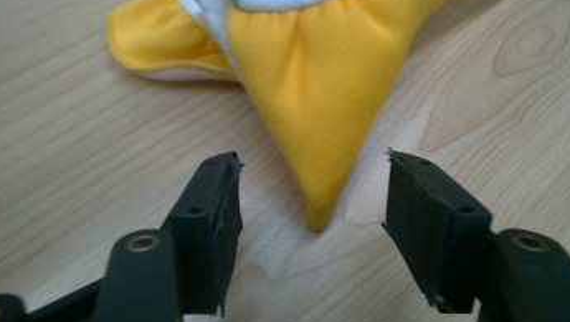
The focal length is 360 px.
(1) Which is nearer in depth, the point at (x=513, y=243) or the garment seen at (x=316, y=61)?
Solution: point at (x=513, y=243)
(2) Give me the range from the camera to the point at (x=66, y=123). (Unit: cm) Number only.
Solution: 13.8
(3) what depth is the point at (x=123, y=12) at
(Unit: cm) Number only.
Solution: 14.7
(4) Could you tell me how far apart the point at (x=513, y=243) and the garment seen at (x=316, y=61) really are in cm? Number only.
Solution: 6.8
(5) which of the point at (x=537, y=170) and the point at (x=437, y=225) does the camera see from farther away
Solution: point at (x=537, y=170)
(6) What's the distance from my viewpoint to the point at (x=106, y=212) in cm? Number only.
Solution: 12.3
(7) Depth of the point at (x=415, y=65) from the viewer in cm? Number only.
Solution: 16.0
